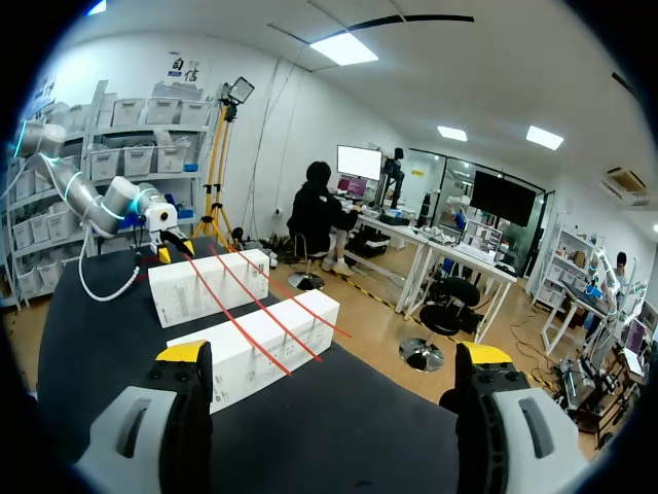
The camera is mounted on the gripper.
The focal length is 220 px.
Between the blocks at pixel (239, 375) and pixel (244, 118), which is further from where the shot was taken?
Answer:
pixel (244, 118)
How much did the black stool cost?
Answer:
I can't tell from the photo.
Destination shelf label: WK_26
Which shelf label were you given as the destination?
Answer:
The destination shelf label is WK_26.
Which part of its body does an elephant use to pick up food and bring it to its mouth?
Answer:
An elephant uses its trunk to pick up food.
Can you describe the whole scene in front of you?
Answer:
I'm in a bright workshop or lab, facing a dark table where long red strips lie across white boxes, with a robot arm on the left. Behind it are shelves full of bins, and a person in dark clothes sits at a desk with a monitor. More desks and equipment fill the right side of the room.
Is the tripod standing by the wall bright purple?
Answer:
No, the tripod by the wall is yellow.
